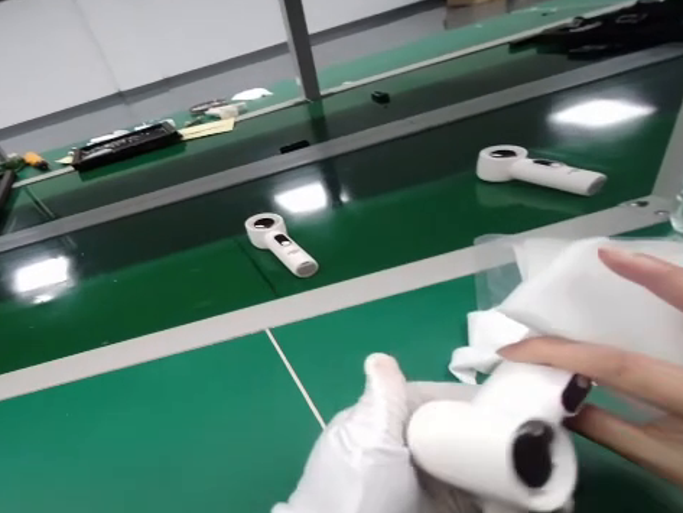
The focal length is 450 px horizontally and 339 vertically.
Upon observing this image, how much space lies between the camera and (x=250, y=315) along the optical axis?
420 millimetres

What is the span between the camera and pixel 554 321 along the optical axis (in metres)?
0.243

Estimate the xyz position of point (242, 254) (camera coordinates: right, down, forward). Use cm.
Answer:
(-12.1, -0.3, 56.9)

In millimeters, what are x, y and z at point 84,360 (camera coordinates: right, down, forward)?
(-223, 127, 362)

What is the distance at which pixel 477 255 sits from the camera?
0.486m

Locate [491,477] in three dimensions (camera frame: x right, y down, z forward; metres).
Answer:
(0.049, 0.105, 0.197)

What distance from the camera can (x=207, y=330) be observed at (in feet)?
1.327

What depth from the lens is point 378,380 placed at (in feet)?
0.788

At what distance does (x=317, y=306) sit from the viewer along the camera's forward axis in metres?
0.436

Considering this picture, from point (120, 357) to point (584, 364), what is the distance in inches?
12.48

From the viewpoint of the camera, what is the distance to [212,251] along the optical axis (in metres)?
0.561

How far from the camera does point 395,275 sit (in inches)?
18.23

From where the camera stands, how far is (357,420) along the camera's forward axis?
0.723ft
